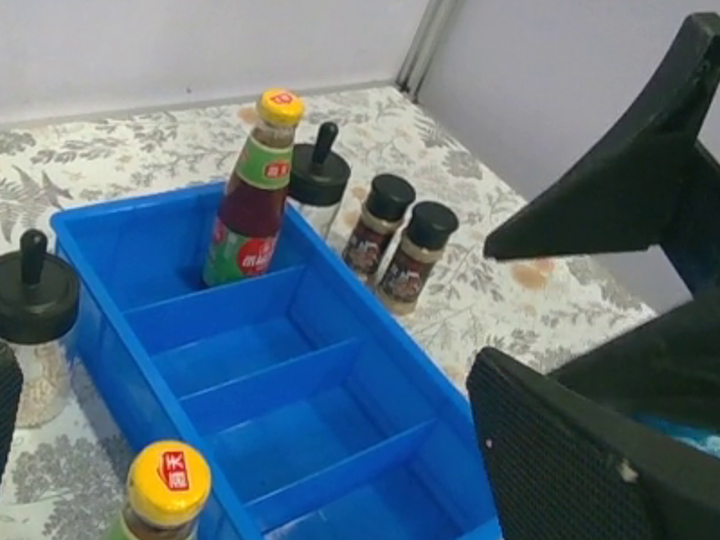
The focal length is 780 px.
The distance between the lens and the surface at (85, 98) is 80 cm.
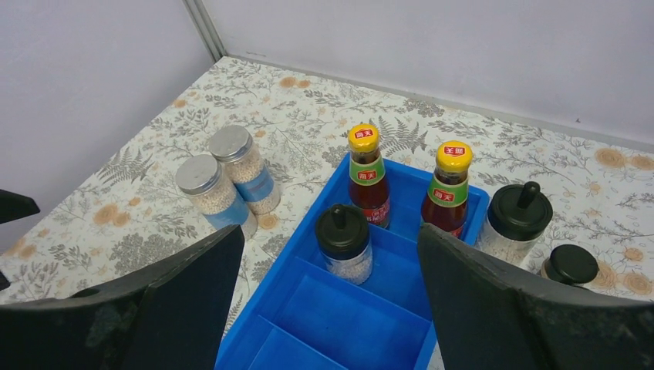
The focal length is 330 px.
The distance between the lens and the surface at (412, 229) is 49 cm.
